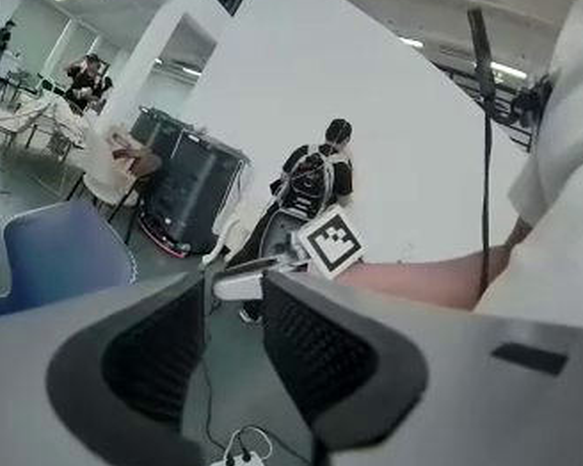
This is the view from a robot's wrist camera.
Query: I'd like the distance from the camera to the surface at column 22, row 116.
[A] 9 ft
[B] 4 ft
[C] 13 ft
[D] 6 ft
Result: B
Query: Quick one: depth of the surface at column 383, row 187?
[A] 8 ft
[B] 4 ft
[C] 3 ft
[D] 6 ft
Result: A
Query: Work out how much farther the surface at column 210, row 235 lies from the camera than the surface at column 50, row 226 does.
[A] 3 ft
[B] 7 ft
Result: B
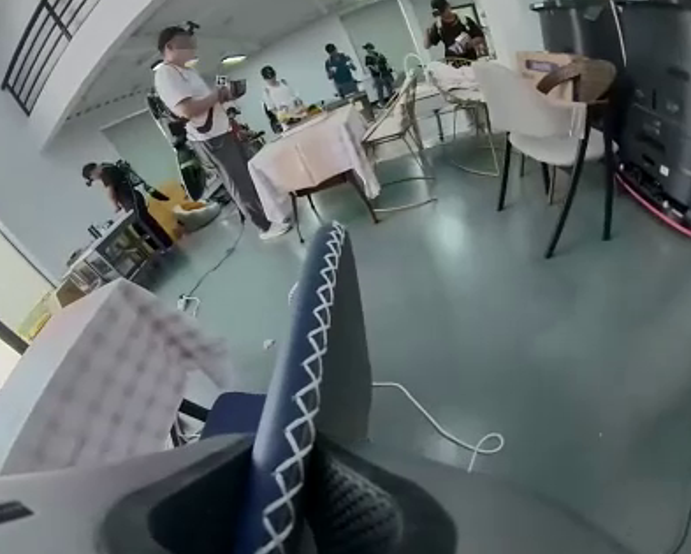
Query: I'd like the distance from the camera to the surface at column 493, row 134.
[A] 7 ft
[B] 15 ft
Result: A
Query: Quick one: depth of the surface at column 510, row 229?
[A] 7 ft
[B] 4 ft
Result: B
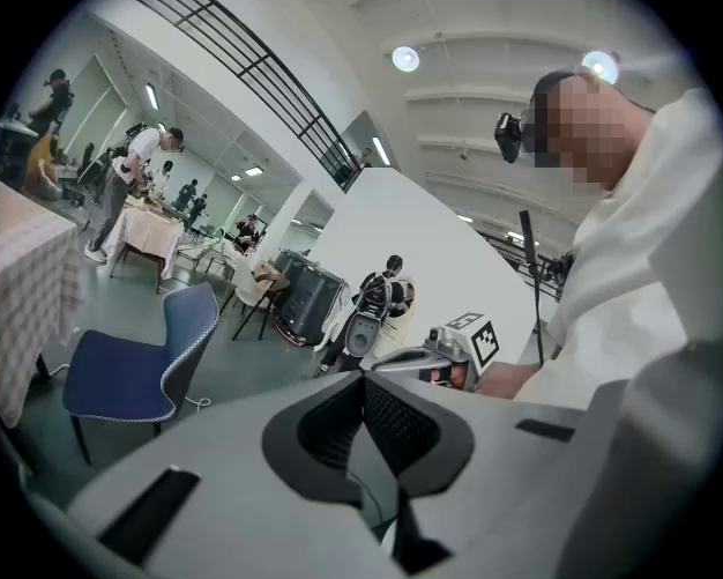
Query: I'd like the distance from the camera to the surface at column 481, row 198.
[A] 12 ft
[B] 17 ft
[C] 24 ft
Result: B
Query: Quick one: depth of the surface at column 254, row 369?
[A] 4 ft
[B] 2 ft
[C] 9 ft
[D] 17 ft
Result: A
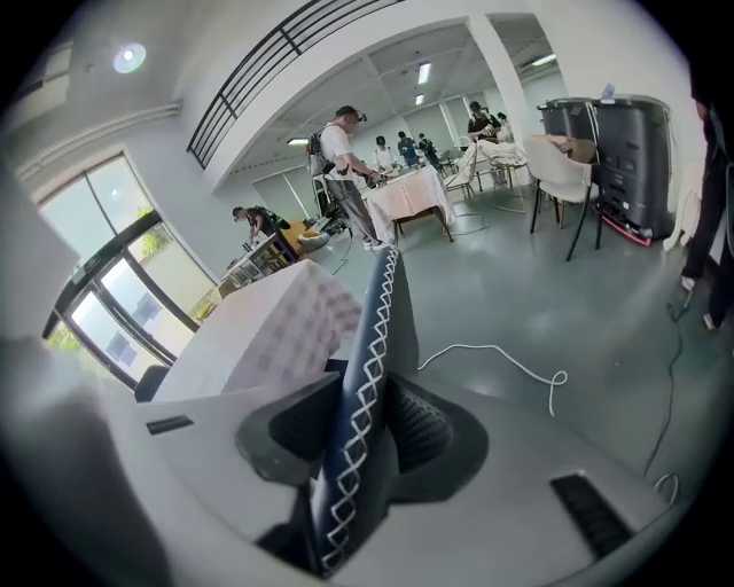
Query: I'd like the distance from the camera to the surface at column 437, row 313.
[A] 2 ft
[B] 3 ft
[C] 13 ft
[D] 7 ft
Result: B
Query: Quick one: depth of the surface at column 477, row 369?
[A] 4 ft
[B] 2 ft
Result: B
